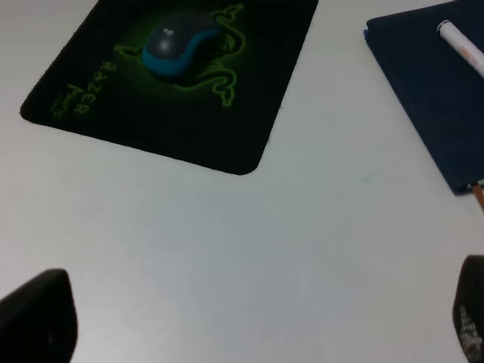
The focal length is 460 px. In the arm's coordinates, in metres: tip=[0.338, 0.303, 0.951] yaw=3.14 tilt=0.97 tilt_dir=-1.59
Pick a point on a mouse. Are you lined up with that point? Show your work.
Mouse: pixel (172, 45)
Going straight down, the gripper lands: below the picture
Error right in the picture ≈ -0.069 m
Error up in the picture ≈ 0.314 m
Picture right, in the arm's axes = (cos(yaw), sin(yaw)) = (cos(3.14), sin(3.14)) = (-1.000, 0.002)
Picture up, in the arm's axes = (-sin(yaw), cos(yaw)) = (-0.002, -1.000)
Move = error right * picture right + error up * picture up = -0.069 * (-1.000, 0.002) + 0.314 * (-0.002, -1.000) = (0.068, -0.314) m
New position = tip + move = (0.338, 0.303) + (0.068, -0.314) = (0.406, -0.011) m
Length of the move = sqrt(0.068^2 + (-0.314)^2) = 0.321 m
Lined up (within 0.02 m)? 0.321 >= 0.02, so no
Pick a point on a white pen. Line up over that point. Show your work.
White pen: pixel (457, 41)
Going straight down, the gripper lands: below the picture
Error right in the picture ≈ 0.210 m
Error up in the picture ≈ 0.315 m
Picture right, in the arm's axes = (cos(yaw), sin(yaw)) = (cos(3.14), sin(3.14)) = (-1.000, 0.002)
Picture up, in the arm's axes = (-sin(yaw), cos(yaw)) = (-0.002, -1.000)
Move = error right * picture right + error up * picture up = 0.210 * (-1.000, 0.002) + 0.315 * (-0.002, -1.000) = (-0.211, -0.315) m
New position = tip + move = (0.338, 0.303) + (-0.211, -0.315) = (0.127, -0.012) m
Length of the move = sqrt((-0.211)^2 + (-0.315)^2) = 0.379 m
Lined up before the move (within 0.02 m)? 0.379 >= 0.02, so no
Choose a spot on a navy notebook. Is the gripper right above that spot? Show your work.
Navy notebook: pixel (439, 90)
Going straight down, the gripper lands: below the picture
Error right in the picture ≈ 0.185 m
Error up in the picture ≈ 0.262 m
Picture right, in the arm's axes = (cos(yaw), sin(yaw)) = (cos(3.14), sin(3.14)) = (-1.000, 0.002)
Picture up, in the arm's axes = (-sin(yaw), cos(yaw)) = (-0.002, -1.000)
Move = error right * picture right + error up * picture up = 0.185 * (-1.000, 0.002) + 0.262 * (-0.002, -1.000) = (-0.186, -0.262) m
New position = tip + move = (0.338, 0.303) + (-0.186, -0.262) = (0.152, 0.041) m
Length of the move = sqrt((-0.186)^2 + (-0.262)^2) = 0.321 m
Lined up (within 0.02 m)? 0.321 >= 0.02, so no
